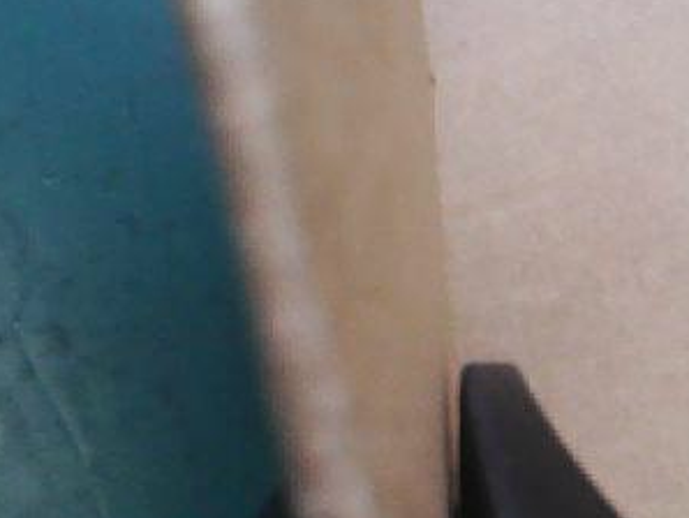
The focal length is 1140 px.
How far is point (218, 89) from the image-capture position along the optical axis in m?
0.19

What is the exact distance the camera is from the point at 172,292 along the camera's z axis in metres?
0.20

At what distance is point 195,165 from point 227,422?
0.05 metres

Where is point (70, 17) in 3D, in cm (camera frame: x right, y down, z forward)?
(-4.5, -4.0, 19.0)

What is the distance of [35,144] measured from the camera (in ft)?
0.65

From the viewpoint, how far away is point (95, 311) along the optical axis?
0.21 m

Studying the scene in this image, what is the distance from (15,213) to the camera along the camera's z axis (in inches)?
7.97

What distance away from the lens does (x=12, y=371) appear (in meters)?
0.21

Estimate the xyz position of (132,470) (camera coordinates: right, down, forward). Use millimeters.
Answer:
(-38, 38, 214)

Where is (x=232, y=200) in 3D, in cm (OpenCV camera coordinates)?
(-1.9, -1.0, 19.4)

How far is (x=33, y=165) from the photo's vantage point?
0.20 m

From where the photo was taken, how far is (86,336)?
0.680 ft

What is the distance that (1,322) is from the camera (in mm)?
208

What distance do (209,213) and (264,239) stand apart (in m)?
0.01

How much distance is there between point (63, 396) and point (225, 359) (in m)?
0.03
